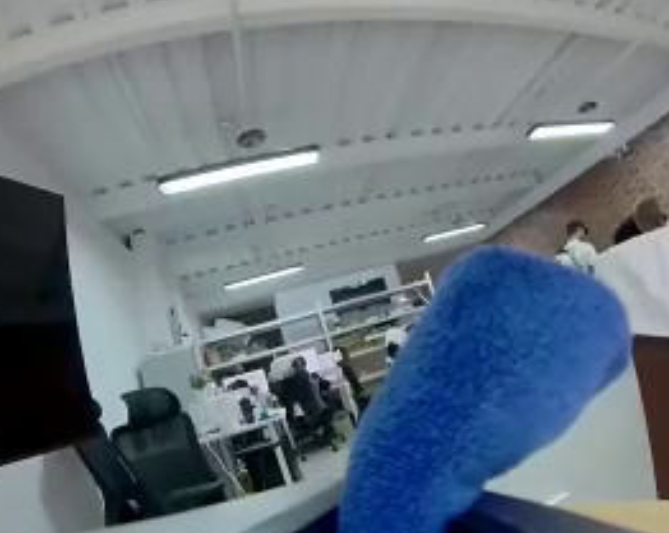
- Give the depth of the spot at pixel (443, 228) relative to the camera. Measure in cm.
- 506.8 centimetres
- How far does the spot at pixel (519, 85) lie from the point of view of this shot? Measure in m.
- 2.960 metres
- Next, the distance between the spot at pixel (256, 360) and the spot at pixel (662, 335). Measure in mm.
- 4483 millimetres
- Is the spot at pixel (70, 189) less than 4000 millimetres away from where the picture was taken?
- yes
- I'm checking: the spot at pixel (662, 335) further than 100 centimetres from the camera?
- no
